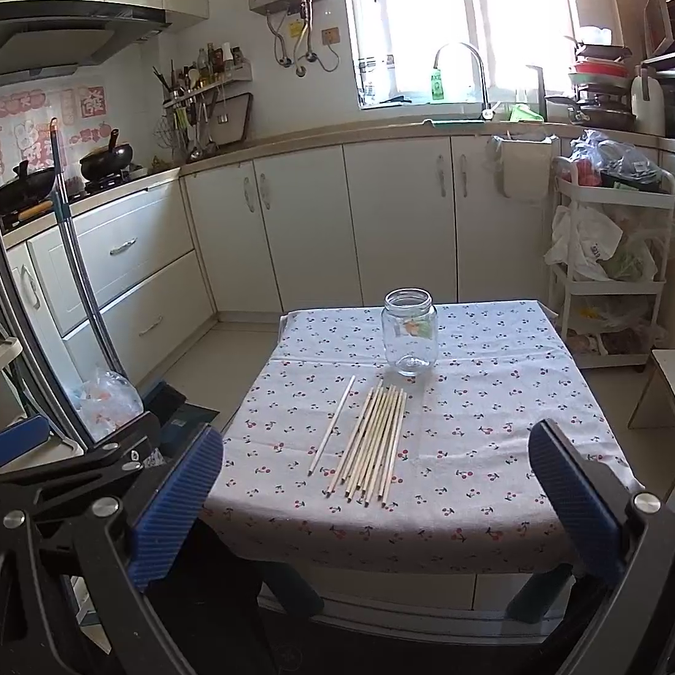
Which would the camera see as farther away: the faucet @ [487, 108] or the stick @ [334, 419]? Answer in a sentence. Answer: The faucet lies farther out.
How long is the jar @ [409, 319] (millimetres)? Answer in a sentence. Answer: It measures roughly 136 millimeters.
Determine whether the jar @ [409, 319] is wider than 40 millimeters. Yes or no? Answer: Yes
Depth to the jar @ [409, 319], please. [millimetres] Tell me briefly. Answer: 530 millimeters or so.
